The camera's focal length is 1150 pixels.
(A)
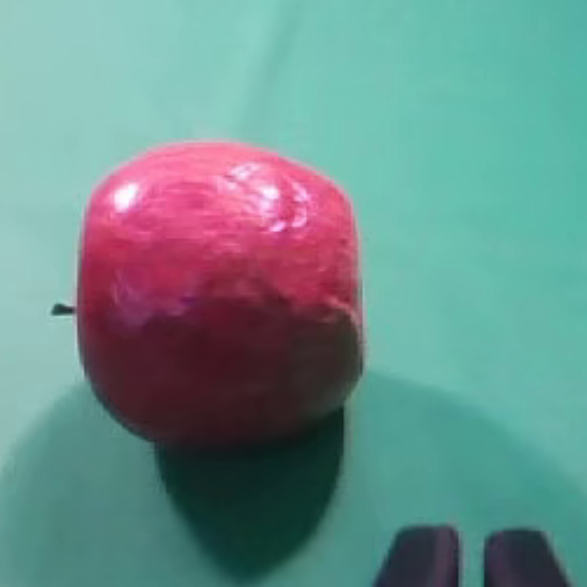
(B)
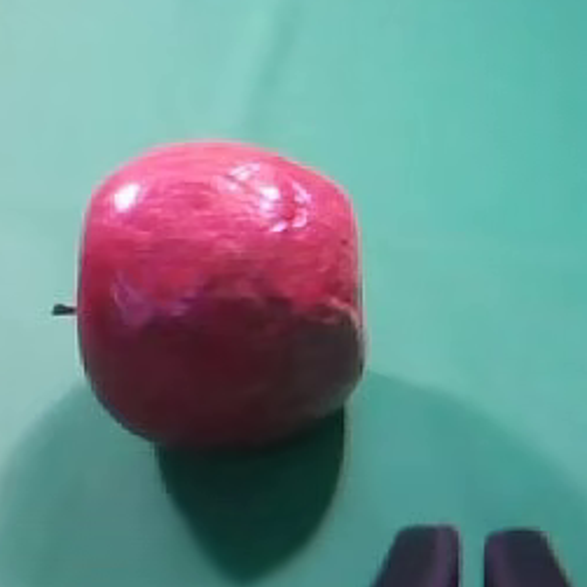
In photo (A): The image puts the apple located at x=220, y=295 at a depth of 0.267 m.
